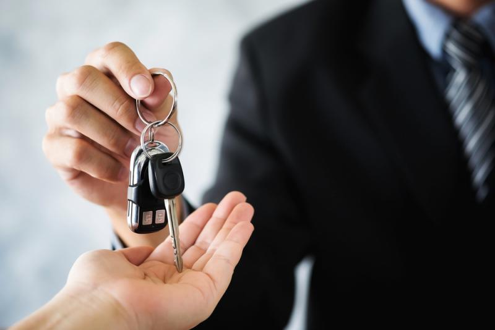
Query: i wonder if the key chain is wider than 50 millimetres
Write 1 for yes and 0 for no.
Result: 0
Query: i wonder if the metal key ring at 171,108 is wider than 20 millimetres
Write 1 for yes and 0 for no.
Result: 1
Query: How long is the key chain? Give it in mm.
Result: 124 millimetres
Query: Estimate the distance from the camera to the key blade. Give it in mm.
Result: 466 millimetres
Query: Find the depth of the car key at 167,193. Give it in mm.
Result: 442 millimetres
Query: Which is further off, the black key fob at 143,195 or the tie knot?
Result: the tie knot
